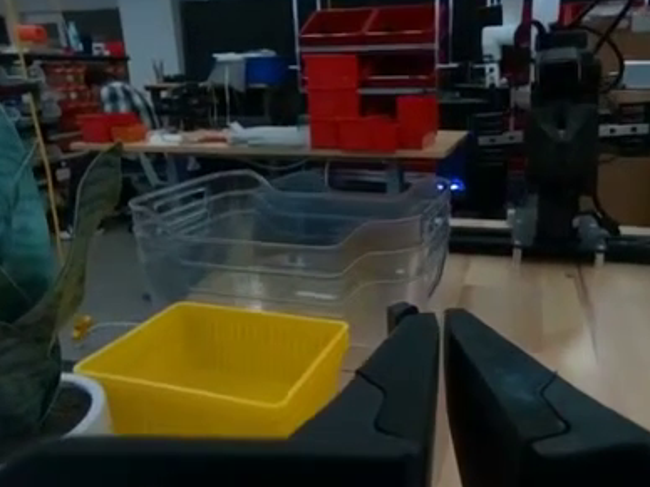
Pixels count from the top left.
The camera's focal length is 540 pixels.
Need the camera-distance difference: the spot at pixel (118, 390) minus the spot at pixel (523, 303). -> Roughly -8.6 inches
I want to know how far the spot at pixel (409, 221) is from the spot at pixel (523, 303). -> Roughly 8.5 inches
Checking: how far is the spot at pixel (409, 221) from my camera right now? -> Roughly 17.0 inches
